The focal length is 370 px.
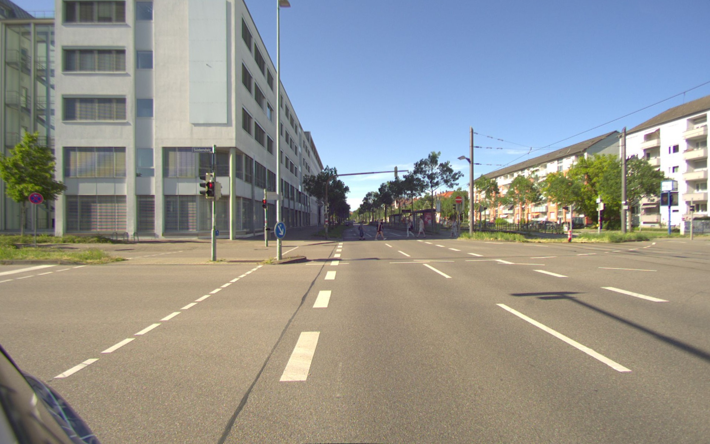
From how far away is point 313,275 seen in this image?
10144mm

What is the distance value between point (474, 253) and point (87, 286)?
1471 cm

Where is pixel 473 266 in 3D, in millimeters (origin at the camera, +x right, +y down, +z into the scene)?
(3944, 1423, 11690)

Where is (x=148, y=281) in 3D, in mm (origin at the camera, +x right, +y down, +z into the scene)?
(-5136, 1510, 9418)

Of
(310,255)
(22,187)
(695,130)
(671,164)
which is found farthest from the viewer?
(671,164)

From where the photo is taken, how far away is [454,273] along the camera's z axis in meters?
10.5

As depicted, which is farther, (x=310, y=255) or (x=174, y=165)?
(x=174, y=165)

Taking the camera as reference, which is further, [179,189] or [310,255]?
[179,189]

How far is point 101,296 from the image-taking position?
25.2ft

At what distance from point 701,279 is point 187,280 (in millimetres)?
12564

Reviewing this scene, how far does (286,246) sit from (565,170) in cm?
7012

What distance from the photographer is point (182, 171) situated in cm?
2755

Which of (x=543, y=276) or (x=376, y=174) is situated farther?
(x=376, y=174)

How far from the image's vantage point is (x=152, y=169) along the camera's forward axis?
90.4 feet

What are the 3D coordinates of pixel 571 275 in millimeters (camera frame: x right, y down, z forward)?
(5840, 1413, 9724)

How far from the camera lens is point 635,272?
10253 millimetres

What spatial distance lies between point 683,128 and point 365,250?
177ft

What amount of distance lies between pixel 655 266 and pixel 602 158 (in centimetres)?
5857

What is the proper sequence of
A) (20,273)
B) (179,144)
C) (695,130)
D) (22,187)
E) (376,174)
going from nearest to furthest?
(20,273) → (22,187) → (179,144) → (376,174) → (695,130)

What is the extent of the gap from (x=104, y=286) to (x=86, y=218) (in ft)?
76.8

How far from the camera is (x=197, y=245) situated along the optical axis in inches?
923

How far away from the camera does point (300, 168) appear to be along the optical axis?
2788 inches

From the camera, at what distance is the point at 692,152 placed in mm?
46818
